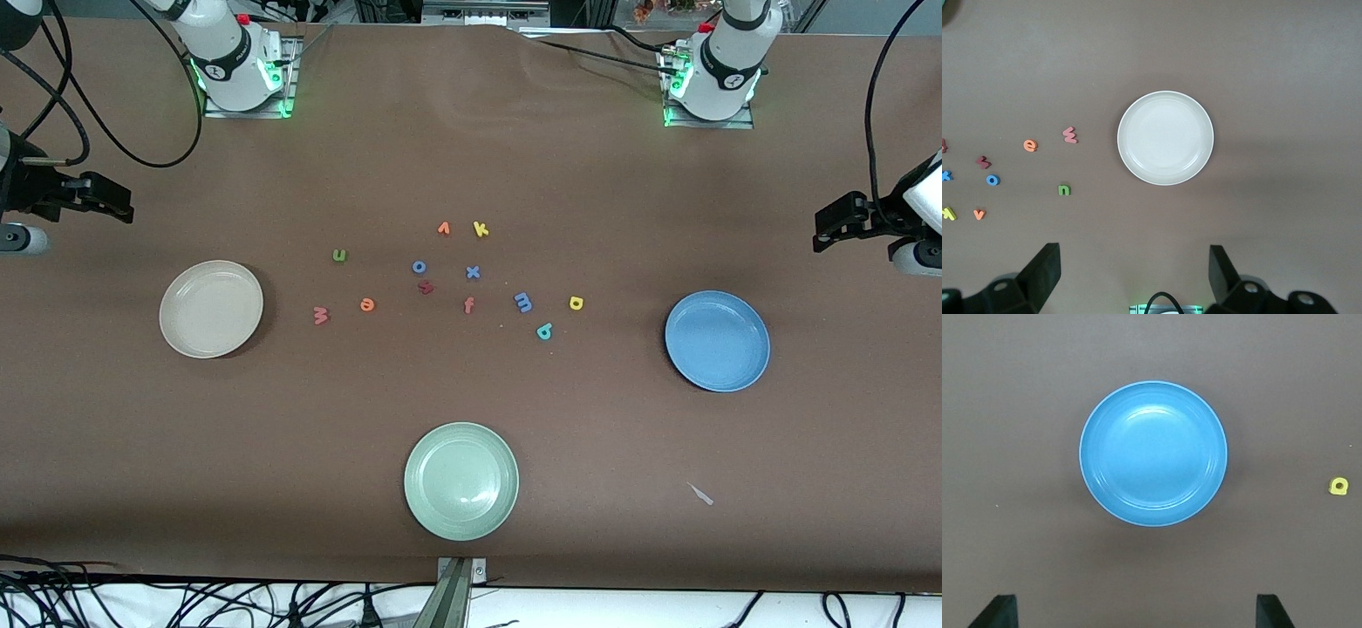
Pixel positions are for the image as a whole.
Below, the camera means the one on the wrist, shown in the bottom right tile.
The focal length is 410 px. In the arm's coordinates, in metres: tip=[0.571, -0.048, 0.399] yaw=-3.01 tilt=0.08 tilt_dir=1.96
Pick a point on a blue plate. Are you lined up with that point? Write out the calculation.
Blue plate: at (1153, 453)
Spot straight below the gripper: (1150, 449)
Offset right in the picture ≈ 0.004 m
Offset up in the picture ≈ -0.006 m
Picture right, in the arm's axes = (cos(yaw), sin(yaw)) = (cos(-3.01), sin(-3.01)) = (-0.991, -0.131)
Picture up, in the arm's axes = (-sin(yaw), cos(yaw)) = (0.131, -0.991)
Move = offset right × picture right + offset up × picture up = 0.004 × (-0.991, -0.131) + (-0.006) × (0.131, -0.991) = (-0.005, 0.005) m
New position = tip + move = (0.571, -0.048) + (-0.005, 0.005) = (0.566, -0.043) m
Length of the move = √((-0.005)² + 0.005²) = 0.007 m
Lined up (within 0.02 m)? 0.007 < 0.02, so yes
